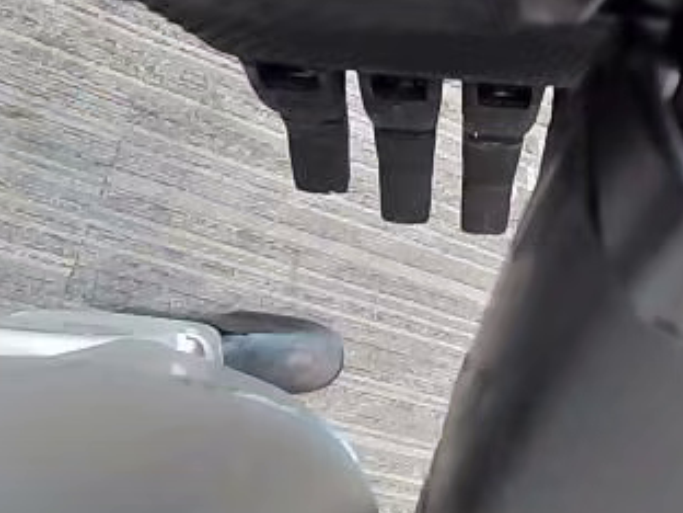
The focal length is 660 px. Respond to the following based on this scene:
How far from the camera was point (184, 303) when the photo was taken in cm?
65.4

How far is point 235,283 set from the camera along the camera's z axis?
2.152 ft

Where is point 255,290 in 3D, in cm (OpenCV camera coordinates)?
(-7.6, 3.0, 65.8)

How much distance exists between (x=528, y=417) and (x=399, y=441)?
622 millimetres

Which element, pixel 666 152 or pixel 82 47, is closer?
pixel 666 152

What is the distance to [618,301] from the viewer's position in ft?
0.187

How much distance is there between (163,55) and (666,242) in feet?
2.136

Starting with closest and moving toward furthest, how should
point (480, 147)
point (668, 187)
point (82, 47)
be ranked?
point (668, 187), point (480, 147), point (82, 47)

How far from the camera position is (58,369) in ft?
0.599

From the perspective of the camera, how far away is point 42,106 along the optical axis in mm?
644

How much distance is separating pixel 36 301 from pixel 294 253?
0.208 meters

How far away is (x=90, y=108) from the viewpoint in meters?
0.647

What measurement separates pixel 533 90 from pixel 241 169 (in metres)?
0.565

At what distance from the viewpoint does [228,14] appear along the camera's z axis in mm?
67

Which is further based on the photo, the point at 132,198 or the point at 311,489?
the point at 132,198

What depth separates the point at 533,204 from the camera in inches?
2.78

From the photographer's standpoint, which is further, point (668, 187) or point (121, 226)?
point (121, 226)

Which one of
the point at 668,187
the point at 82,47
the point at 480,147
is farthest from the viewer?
the point at 82,47

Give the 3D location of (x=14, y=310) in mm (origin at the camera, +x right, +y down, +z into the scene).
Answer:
(-261, 43, 645)

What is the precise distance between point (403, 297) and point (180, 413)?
521mm

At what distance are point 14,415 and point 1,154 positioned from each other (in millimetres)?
536

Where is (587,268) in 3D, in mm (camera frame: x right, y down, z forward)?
(23, 1, 60)

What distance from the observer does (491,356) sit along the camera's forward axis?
77 millimetres
